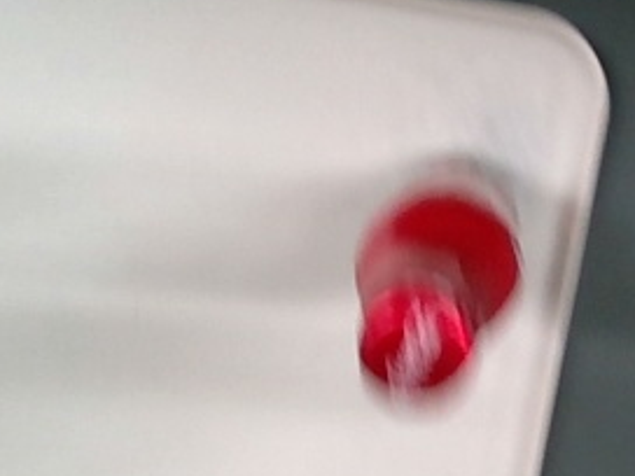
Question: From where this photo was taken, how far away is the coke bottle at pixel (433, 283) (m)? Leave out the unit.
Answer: 0.220

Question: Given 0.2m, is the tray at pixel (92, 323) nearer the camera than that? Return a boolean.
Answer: false

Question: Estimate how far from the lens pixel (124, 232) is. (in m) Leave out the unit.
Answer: 0.409

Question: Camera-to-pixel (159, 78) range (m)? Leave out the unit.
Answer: 0.393

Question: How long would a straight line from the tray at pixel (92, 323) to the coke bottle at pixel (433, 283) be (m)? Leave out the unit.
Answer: 0.236

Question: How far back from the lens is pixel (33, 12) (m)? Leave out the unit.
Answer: 0.397

